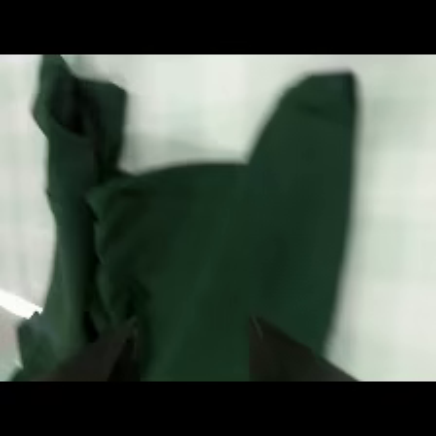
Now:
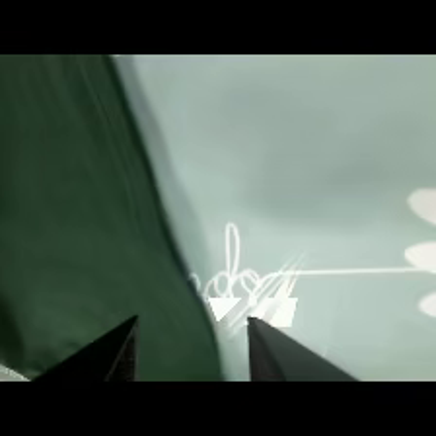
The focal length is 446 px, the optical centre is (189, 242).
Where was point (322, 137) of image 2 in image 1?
out of view
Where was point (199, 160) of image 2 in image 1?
out of view
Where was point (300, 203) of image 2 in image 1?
out of view
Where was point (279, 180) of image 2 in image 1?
out of view
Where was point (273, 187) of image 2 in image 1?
out of view
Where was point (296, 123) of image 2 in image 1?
out of view
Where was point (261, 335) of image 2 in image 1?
on the gripper
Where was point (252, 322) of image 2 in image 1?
on the gripper
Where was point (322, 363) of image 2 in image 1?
on the gripper
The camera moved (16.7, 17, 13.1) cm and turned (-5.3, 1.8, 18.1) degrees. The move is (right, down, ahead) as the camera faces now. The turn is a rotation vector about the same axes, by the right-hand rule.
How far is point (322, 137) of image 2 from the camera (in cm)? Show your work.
Match in image 1: out of view, so can't triangulate
Depth ≈ 16.7 cm
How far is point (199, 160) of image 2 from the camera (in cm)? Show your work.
Match in image 1: out of view, so can't triangulate
Depth ≈ 20.6 cm
